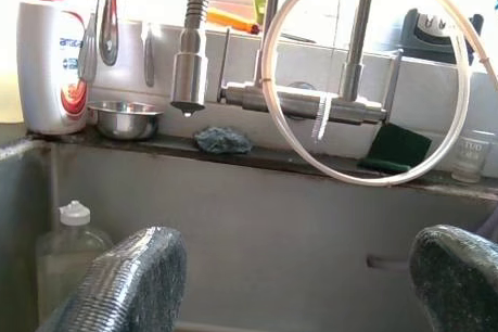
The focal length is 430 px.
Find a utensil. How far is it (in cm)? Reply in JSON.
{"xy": [122, 120], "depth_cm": 47.6}
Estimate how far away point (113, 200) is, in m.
0.504
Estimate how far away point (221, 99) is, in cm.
48.5
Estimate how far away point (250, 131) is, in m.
0.516
